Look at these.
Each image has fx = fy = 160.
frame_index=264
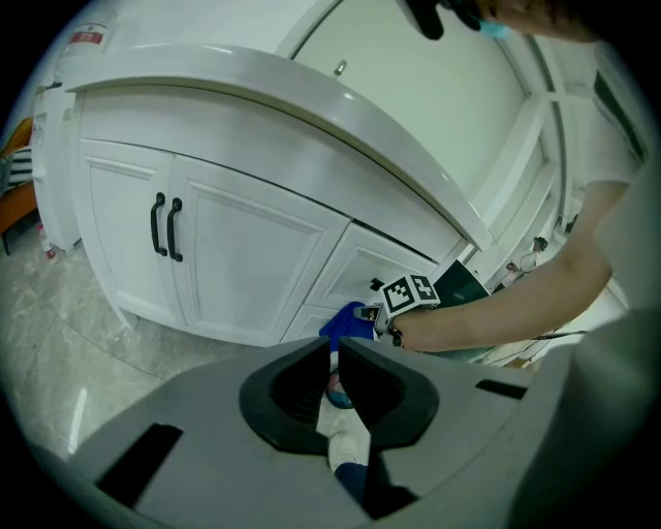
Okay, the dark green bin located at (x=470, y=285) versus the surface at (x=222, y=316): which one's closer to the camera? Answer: the surface at (x=222, y=316)
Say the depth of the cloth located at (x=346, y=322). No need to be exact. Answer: about 37cm
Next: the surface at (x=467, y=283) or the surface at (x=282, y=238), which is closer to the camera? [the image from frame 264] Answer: the surface at (x=282, y=238)
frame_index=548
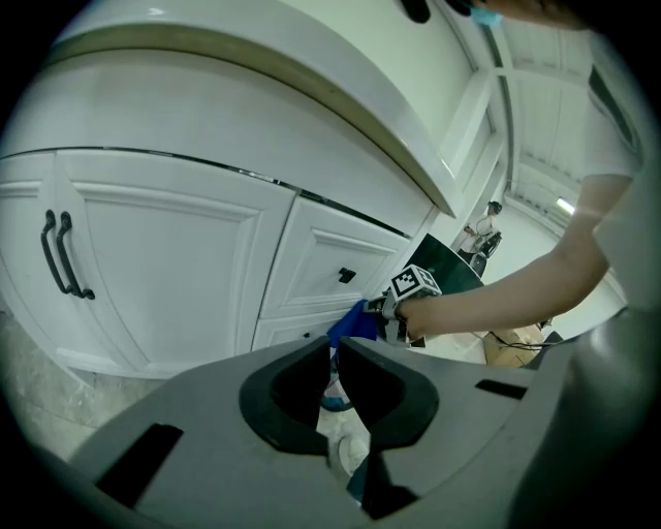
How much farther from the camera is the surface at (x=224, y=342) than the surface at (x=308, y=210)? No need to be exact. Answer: about 7cm
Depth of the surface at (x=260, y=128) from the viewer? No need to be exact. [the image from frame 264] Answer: about 14cm
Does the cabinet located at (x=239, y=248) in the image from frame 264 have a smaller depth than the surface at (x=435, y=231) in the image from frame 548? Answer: yes
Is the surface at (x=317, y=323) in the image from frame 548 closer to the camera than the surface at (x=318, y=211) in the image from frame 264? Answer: no
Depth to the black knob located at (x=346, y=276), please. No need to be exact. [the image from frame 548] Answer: about 28cm
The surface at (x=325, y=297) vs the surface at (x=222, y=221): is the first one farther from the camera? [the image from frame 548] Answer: yes
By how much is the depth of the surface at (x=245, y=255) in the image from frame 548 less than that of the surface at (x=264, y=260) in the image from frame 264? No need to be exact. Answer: 9cm
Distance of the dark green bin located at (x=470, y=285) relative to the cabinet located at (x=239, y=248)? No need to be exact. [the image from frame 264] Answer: about 64cm
